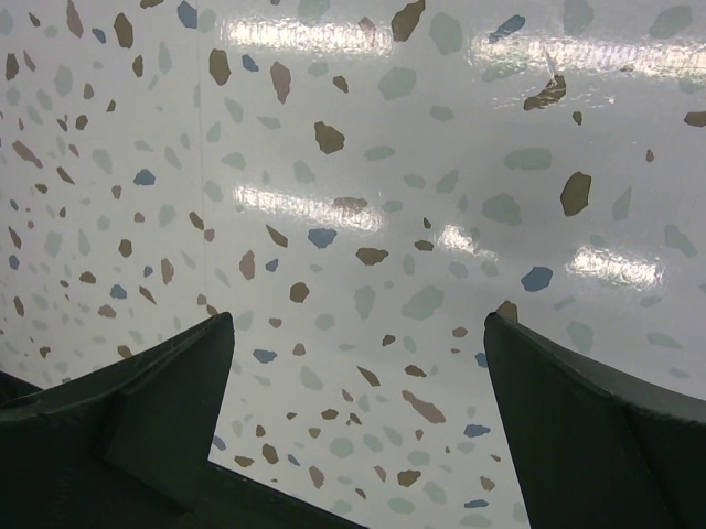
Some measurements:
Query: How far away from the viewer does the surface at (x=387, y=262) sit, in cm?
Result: About 24.8 centimetres
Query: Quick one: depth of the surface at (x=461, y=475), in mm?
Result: About 277 millimetres
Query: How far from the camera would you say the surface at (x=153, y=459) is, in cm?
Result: About 9.2 centimetres
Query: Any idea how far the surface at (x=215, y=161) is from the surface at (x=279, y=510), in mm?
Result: About 276 millimetres
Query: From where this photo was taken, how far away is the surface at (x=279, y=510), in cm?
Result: About 35.0 centimetres
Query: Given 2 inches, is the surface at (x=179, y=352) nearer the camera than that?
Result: No
